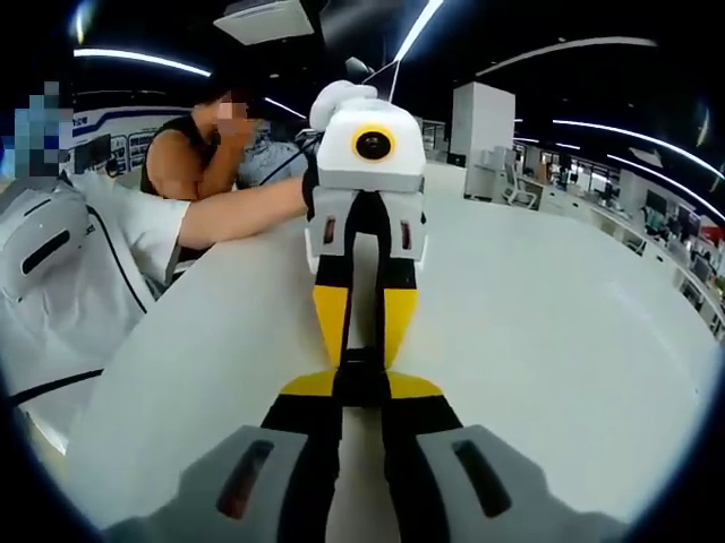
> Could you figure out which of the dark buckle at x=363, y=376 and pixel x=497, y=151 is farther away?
pixel x=497, y=151
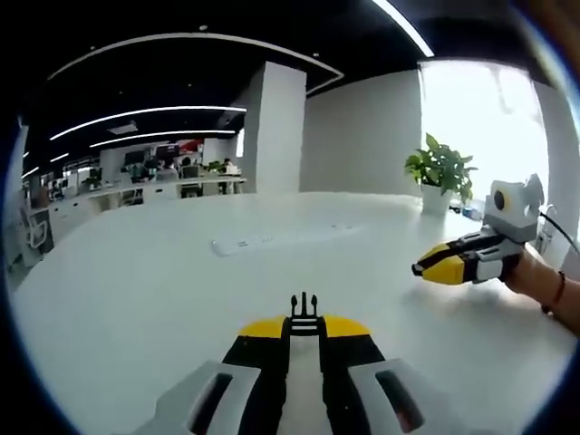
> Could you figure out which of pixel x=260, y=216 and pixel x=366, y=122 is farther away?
pixel x=366, y=122
